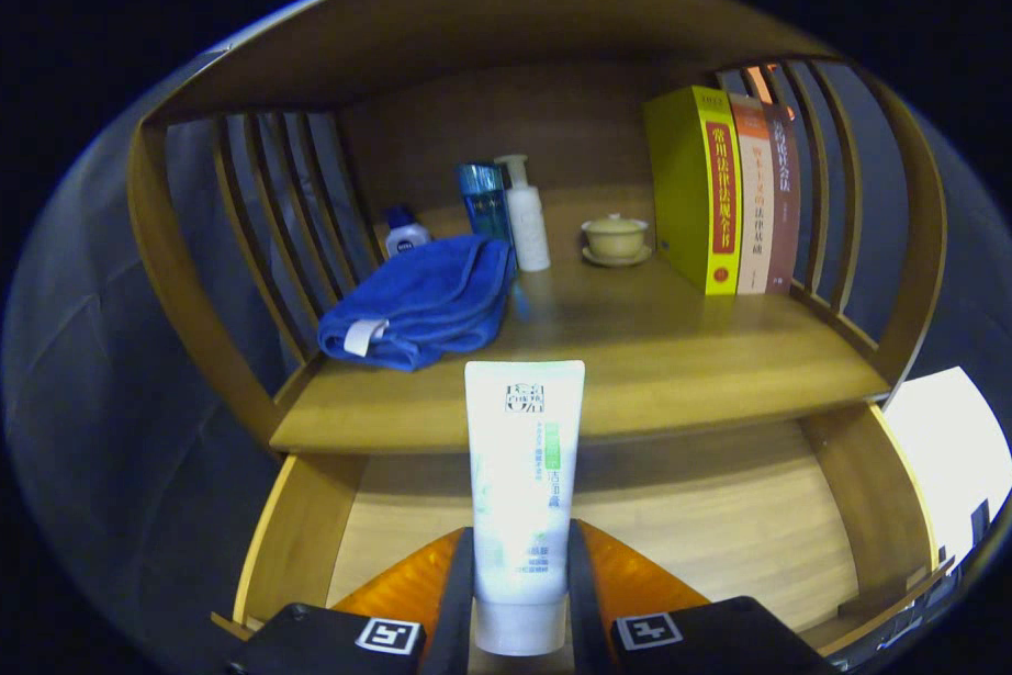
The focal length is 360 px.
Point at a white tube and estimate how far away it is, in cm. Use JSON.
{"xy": [523, 494], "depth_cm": 11.9}
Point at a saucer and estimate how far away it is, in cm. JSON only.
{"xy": [614, 262], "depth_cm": 40.5}
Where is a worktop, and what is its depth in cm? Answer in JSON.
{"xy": [665, 353], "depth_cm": 26.8}
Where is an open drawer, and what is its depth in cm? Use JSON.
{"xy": [720, 517], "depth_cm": 26.3}
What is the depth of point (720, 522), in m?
0.26
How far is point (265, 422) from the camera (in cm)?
26.2
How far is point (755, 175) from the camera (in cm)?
22.8
